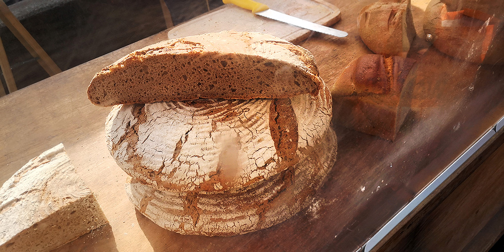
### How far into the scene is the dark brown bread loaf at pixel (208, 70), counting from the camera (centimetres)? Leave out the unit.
55.4

